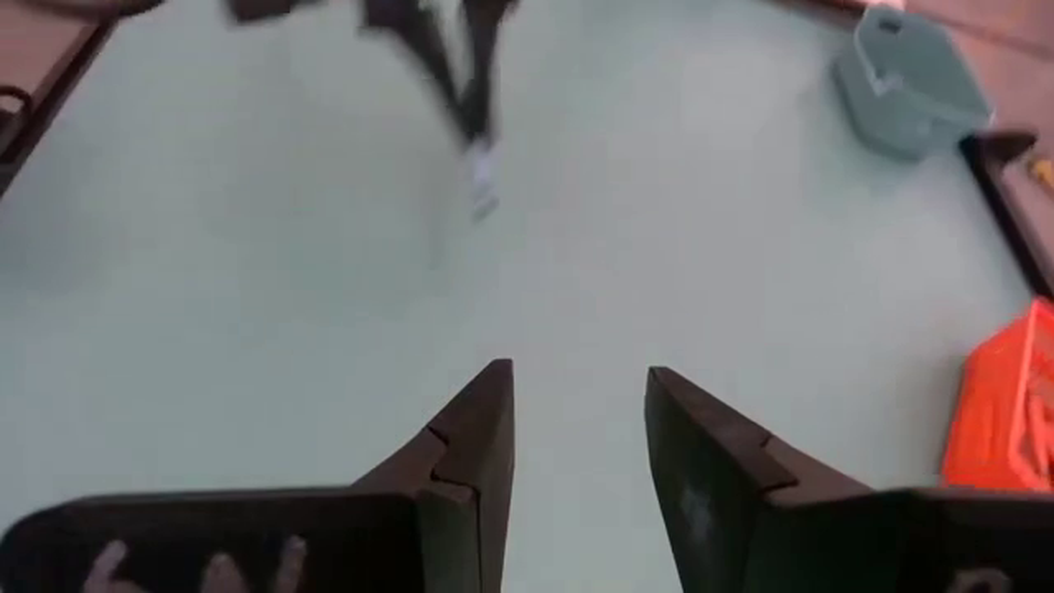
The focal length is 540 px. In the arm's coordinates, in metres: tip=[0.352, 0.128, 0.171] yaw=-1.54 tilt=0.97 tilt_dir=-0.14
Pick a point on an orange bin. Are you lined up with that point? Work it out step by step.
Orange bin: at (1000, 437)
Spot straight below the gripper: (469, 536)
Gap right in the image: about 0.312 m
Gap up in the image: about 0.063 m
Image right, in the arm's axes = (cos(yaw), sin(yaw)) = (cos(-1.54), sin(-1.54)) = (0.031, -1.000)
Image up, in the arm's axes = (-sin(yaw), cos(yaw)) = (1.000, 0.031)
Move = gap right * image right + gap up * image up = 0.312 * (0.031, -1.000) + 0.063 * (1.000, 0.031) = (0.073, -0.310) m
New position = tip + move = (0.352, 0.128) + (0.073, -0.310) = (0.425, -0.182) m
Length of the move = sqrt(0.073^2 + (-0.310)^2) = 0.318 m
Lined up (within 0.02 m)? 0.318 >= 0.02, so no
